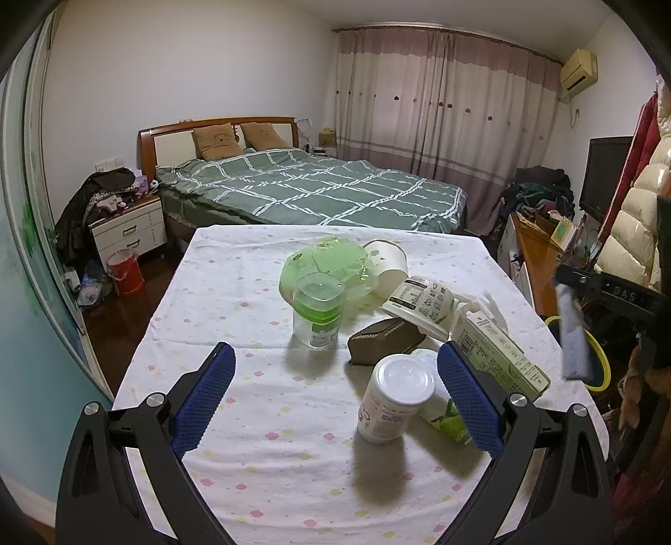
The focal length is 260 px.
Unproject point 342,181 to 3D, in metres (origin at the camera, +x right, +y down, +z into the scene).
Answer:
(0.071, -0.673, 1.755)

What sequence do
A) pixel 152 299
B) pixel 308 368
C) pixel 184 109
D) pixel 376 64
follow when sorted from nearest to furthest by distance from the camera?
pixel 308 368, pixel 152 299, pixel 184 109, pixel 376 64

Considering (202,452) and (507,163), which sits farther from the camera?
(507,163)

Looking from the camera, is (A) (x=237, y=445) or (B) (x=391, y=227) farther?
(B) (x=391, y=227)

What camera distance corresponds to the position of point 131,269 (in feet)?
4.25

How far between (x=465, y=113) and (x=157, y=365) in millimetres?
3320

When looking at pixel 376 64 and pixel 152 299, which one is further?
pixel 376 64

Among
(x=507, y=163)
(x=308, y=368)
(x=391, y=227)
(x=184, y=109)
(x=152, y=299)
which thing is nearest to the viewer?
(x=308, y=368)

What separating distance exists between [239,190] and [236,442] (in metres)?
1.43

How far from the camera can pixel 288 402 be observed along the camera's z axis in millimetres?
226

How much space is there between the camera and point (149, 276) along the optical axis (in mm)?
1539

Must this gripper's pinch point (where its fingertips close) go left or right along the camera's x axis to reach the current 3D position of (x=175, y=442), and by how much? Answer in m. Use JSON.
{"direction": "left", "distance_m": 0.047}

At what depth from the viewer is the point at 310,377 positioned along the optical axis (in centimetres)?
25.2

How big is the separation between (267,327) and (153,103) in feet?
7.60

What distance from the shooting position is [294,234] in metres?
0.49

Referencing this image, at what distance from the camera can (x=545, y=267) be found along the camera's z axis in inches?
38.05

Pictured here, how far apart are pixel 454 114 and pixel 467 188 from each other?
3.028 feet

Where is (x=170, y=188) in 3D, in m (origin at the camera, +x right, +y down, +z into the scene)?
(-1.177, -0.637, 1.518)

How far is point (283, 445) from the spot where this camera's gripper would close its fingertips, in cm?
13.3

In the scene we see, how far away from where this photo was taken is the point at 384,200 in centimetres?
142.8

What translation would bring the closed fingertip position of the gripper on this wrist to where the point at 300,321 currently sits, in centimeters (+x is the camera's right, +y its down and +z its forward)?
(-3.4, 1.5, 14.6)

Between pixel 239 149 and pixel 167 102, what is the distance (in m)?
0.87

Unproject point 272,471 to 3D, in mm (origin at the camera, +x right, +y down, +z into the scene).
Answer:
(-50, 161, 164)

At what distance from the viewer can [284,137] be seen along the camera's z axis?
271.3 centimetres

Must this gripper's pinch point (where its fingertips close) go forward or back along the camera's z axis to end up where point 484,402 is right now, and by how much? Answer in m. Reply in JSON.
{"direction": "back", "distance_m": 0.062}

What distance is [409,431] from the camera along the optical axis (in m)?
0.20

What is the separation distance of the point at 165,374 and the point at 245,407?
0.338ft
